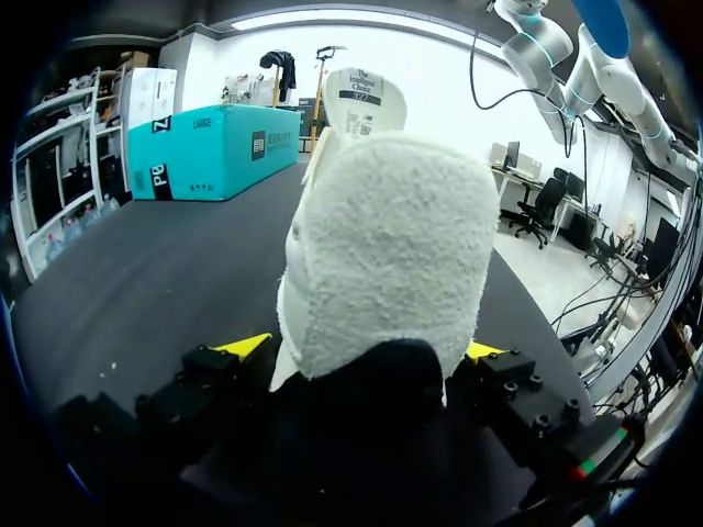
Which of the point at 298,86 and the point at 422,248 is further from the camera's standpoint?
the point at 298,86

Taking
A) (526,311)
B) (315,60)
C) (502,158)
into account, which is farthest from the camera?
(502,158)

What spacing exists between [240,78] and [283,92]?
125.3 cm

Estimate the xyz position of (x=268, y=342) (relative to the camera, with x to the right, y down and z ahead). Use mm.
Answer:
(-41, 39, 94)

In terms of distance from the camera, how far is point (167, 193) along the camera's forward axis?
303 millimetres

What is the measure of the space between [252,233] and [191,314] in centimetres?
12.9

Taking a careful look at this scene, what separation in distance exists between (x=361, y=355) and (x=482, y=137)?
3.583m

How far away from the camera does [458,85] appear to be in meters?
2.287

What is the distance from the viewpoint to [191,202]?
1.007 feet

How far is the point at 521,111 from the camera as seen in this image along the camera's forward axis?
7.633 ft

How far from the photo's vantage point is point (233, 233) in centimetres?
23.5

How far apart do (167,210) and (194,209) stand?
0.063m

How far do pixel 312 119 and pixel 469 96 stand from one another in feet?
7.091

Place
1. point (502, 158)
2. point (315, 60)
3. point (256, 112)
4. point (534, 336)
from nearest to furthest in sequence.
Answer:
point (534, 336) < point (256, 112) < point (315, 60) < point (502, 158)

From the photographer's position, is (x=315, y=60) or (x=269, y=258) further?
(x=315, y=60)

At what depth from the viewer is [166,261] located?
17.1 centimetres

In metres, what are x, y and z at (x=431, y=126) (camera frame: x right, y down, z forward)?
(0.959, -1.732, 2.660)

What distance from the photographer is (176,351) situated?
0.101 m

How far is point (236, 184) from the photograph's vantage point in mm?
337

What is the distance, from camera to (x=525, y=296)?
0.198 meters

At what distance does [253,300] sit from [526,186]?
3423 mm

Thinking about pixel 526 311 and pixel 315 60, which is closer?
pixel 526 311

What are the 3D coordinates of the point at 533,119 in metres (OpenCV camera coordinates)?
(2.695, -2.122, 2.345)
